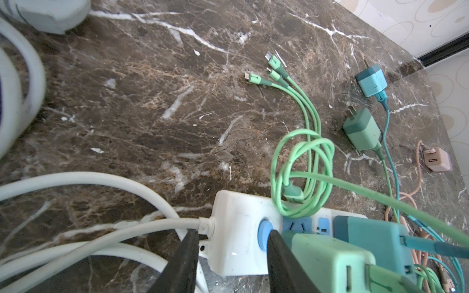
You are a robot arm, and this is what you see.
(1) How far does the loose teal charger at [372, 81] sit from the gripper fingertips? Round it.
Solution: 35 cm
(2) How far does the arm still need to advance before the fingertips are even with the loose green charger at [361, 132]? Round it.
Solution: 15 cm
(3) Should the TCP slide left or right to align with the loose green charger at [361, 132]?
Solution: right
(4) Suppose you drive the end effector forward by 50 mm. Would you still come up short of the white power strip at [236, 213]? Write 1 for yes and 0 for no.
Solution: 0
